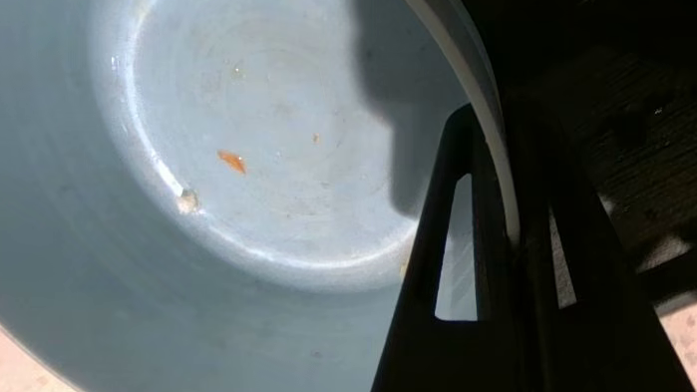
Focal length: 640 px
What's the depth of the spot at pixel 657,152 in this frame?
[A] 8cm [B] 4cm [C] 30cm [D] 16cm
Answer: D
What's the depth of the spot at pixel 616,47 in this frame?
[A] 9cm [B] 5cm [C] 25cm [D] 15cm
Answer: D
What's the depth of the spot at pixel 592,150 in this frame?
[A] 9cm [B] 29cm [C] 16cm
Answer: C
What's the depth of the spot at pixel 608,14 in this frame?
[A] 21cm [B] 15cm
Answer: B
What's the depth of the spot at pixel 590,54 in this frame?
[A] 16cm [B] 23cm
Answer: A
What's the depth of the spot at pixel 601,127 in this frame?
[A] 168cm [B] 16cm [C] 77cm [D] 35cm
Answer: B
From the camera's point of view, is the spot at pixel 648,238 more than 30cm away?
[A] No [B] Yes
Answer: A
